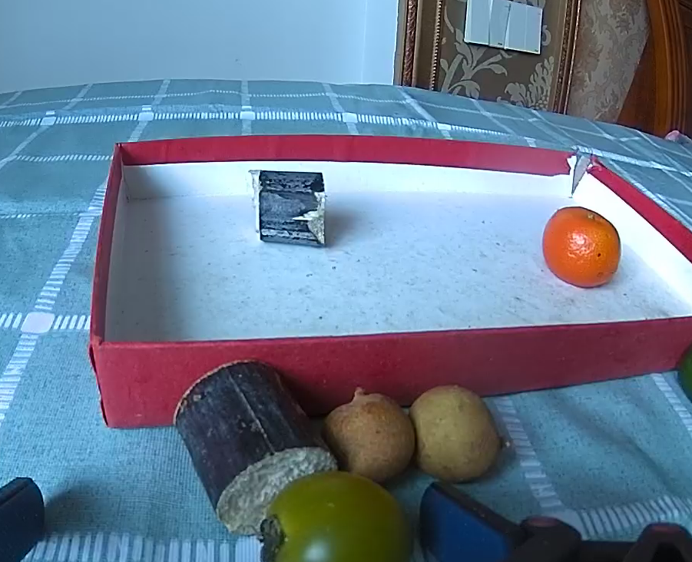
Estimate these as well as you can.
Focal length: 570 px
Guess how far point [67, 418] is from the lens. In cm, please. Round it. 16
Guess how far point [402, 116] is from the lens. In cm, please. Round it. 54
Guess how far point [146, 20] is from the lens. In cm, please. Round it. 73
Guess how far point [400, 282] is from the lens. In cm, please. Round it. 25
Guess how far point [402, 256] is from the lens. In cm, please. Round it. 28
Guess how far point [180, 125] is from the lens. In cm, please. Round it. 44
